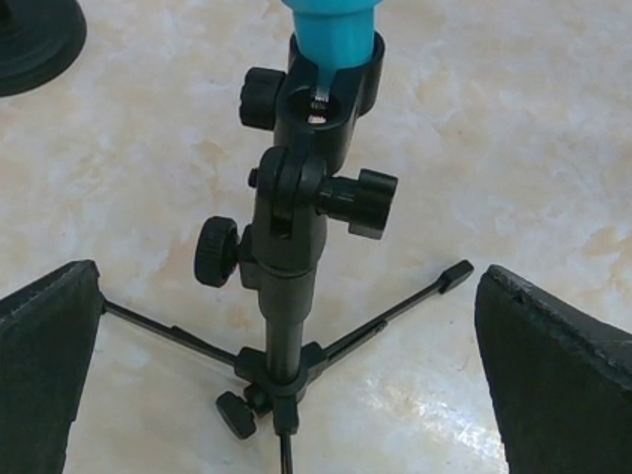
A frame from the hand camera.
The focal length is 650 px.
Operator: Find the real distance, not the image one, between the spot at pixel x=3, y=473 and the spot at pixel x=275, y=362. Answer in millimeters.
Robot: 165 millimeters.
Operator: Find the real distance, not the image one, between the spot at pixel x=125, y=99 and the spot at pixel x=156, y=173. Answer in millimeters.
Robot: 65 millimeters.
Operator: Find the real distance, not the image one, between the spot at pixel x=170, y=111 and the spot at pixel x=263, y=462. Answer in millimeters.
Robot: 223 millimeters.
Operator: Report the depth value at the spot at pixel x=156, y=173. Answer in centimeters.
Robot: 38.7 centimeters.
